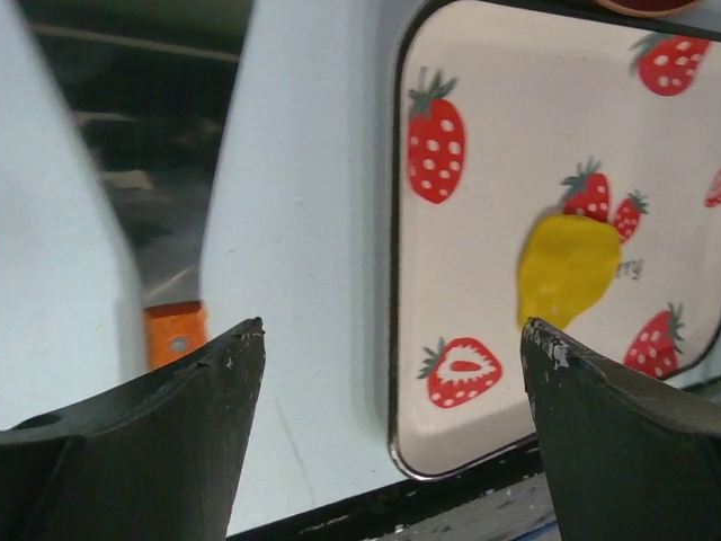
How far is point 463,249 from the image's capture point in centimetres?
26.8

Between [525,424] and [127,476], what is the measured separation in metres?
0.31

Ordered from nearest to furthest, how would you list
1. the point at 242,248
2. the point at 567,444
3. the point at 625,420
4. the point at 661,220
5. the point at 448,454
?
the point at 625,420 < the point at 567,444 < the point at 242,248 < the point at 448,454 < the point at 661,220

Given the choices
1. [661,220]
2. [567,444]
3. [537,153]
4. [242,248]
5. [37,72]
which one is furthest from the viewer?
[661,220]

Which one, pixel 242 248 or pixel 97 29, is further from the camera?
pixel 242 248

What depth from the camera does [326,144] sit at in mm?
220

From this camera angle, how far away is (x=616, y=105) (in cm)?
29.6

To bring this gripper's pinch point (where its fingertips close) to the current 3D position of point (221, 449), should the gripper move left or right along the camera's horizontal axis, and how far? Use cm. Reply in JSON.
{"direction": "left", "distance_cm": 4.2}

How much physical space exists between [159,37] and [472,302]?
20.1 centimetres

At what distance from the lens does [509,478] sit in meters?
0.35

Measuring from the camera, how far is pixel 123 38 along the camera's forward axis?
0.575 ft

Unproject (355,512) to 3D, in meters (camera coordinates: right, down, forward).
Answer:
(-0.003, 0.147, 0.295)

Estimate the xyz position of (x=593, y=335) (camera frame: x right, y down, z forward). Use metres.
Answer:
(0.173, 0.048, 0.347)

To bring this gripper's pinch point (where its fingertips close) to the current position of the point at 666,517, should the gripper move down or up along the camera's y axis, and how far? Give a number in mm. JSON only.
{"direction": "down", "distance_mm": 17}

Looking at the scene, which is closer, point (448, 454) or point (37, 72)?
point (37, 72)

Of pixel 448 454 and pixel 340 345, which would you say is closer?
pixel 340 345

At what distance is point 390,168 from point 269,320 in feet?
0.30

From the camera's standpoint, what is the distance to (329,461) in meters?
0.27

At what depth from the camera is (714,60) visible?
32.8cm

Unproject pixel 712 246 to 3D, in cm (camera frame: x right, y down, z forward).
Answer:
(30.6, -2.1, 39.6)

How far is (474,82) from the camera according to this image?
244 millimetres

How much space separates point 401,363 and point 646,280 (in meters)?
0.23

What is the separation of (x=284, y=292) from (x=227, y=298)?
0.086 feet

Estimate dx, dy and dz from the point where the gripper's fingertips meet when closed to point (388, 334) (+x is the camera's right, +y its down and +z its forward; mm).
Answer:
(6, 15, 112)

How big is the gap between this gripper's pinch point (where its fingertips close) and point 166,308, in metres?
0.10

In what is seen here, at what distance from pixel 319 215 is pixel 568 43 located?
0.567ft

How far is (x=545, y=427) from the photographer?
12.2 centimetres
